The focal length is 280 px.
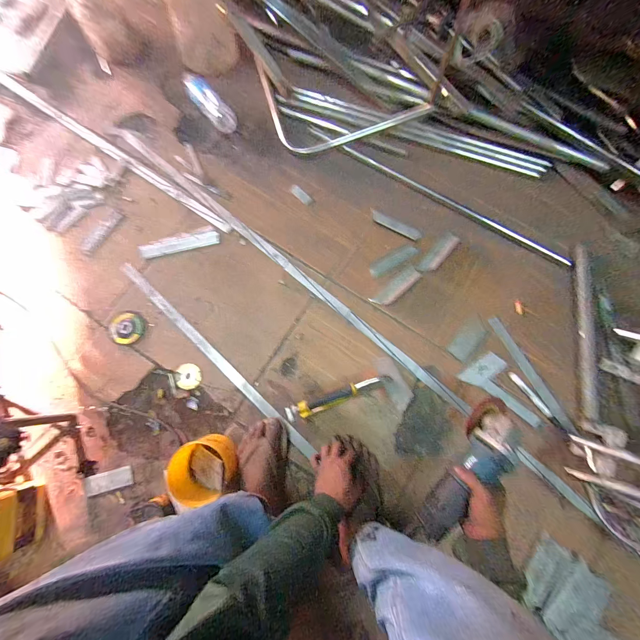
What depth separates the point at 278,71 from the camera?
74.2cm

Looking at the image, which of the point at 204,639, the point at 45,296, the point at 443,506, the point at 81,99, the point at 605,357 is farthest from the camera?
the point at 81,99

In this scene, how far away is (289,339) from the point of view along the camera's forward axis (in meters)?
0.66

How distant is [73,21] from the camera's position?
738 mm

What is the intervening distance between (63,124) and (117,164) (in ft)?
0.61

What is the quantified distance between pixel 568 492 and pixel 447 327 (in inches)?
15.82

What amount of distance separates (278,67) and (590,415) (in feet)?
3.65

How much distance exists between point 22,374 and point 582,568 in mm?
1246

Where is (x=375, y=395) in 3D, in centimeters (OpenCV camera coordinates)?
(12.4, 16.9, 62.9)

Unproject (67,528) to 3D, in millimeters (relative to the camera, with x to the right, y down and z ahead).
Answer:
(-522, 432, 579)

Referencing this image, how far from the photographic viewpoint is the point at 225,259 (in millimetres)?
692

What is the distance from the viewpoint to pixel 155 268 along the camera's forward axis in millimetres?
683

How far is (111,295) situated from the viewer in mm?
671

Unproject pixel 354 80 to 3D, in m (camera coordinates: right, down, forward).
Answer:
(0.092, -0.632, 0.737)

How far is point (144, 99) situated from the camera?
0.78 metres

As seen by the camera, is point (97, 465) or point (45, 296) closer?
point (97, 465)

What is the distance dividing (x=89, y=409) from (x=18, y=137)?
0.74 meters

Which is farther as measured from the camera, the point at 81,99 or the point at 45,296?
the point at 81,99

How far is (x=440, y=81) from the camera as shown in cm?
66.7

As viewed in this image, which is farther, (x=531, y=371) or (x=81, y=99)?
(x=81, y=99)

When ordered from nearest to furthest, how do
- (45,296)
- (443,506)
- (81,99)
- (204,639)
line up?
1. (204,639)
2. (443,506)
3. (45,296)
4. (81,99)

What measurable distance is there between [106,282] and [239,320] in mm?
336

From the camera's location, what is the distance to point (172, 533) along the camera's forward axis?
0.36 meters
